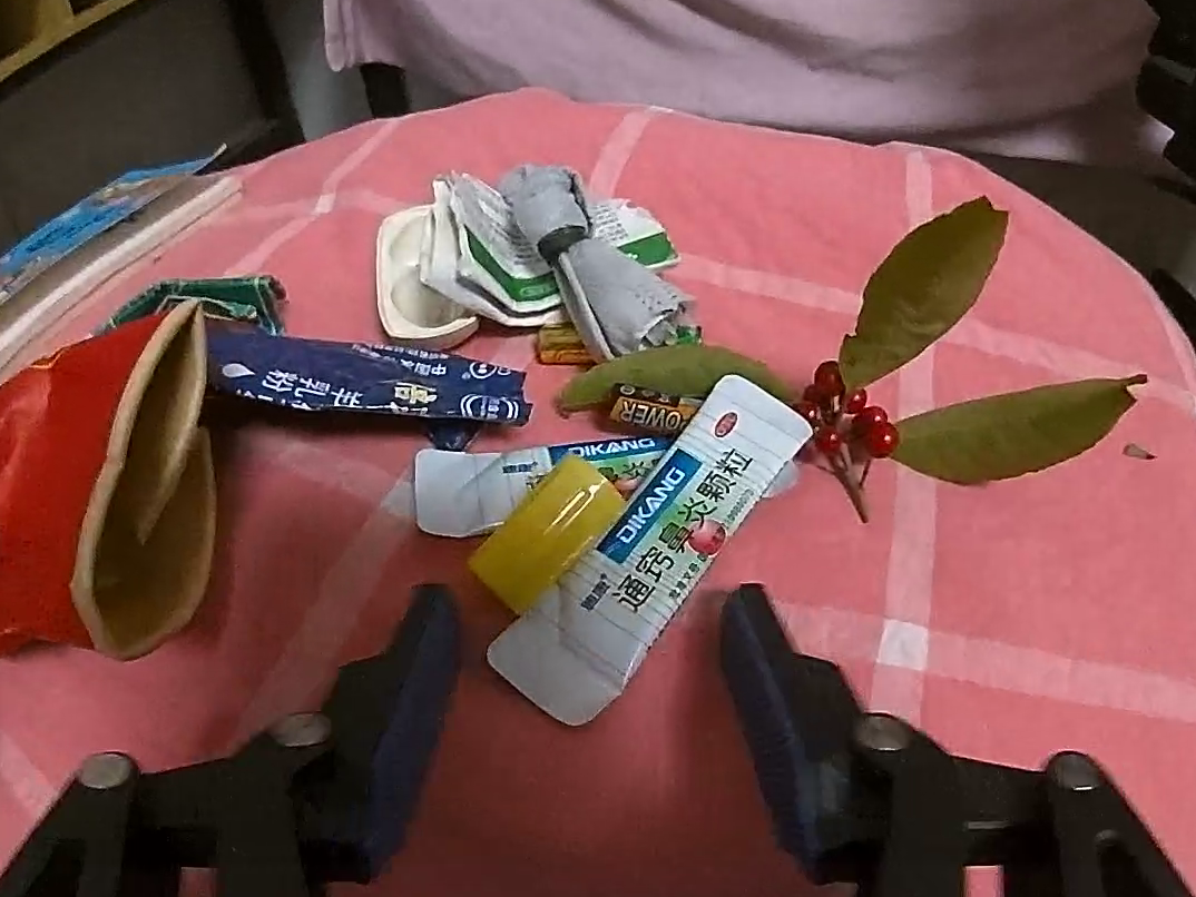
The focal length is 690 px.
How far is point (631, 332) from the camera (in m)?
0.156
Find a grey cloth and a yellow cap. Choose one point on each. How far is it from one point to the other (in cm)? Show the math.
Grey cloth: pixel (589, 260), depth ≈ 16.4 cm
Yellow cap: pixel (550, 533), depth ≈ 12.4 cm
Offset across the image ≈ 6.0 cm
Depth offset = 16.4 - 12.4 = 4.0 cm
Total distance = sqrt(offset across the image^2 + depth offset^2) = sqrt(6.0^2 + 4.0^2) = 7.2 cm
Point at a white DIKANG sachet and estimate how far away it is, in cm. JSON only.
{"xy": [656, 550], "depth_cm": 12.5}
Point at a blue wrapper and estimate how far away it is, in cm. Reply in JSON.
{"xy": [366, 388], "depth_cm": 14.0}
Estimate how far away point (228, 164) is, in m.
1.122
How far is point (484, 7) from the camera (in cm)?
82.2
